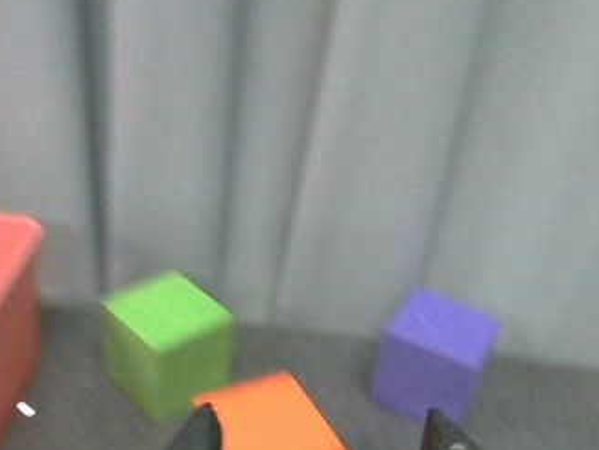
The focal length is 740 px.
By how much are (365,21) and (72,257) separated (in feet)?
0.883

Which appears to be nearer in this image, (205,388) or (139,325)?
(139,325)

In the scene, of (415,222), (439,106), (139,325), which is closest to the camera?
(139,325)

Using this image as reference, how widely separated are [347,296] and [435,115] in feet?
0.478

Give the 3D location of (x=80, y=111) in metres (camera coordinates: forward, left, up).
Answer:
(0.496, 0.148, 0.076)

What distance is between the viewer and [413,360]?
464 mm

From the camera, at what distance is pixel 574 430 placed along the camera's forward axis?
1.642ft

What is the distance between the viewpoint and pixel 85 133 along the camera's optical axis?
1.661ft

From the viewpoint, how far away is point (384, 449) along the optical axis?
46.2 cm

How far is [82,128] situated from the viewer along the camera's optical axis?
1.648 ft

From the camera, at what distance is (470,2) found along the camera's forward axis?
1.486 feet

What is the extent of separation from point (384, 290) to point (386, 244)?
0.038 metres

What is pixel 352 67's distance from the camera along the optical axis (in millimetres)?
459

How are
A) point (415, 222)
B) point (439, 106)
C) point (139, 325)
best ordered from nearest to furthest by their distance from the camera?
point (139, 325)
point (439, 106)
point (415, 222)

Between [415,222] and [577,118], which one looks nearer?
[577,118]

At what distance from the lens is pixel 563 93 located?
0.476 m

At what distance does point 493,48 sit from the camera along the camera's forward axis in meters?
0.474

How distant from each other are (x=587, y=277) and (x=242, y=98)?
0.271m

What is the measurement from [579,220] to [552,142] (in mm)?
59

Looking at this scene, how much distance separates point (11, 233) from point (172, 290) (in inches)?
4.25

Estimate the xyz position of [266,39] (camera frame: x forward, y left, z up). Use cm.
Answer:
(48.1, 2.2, 11.7)

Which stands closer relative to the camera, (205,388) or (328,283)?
(205,388)

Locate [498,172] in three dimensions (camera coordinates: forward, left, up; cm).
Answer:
(50.6, -13.2, 3.4)
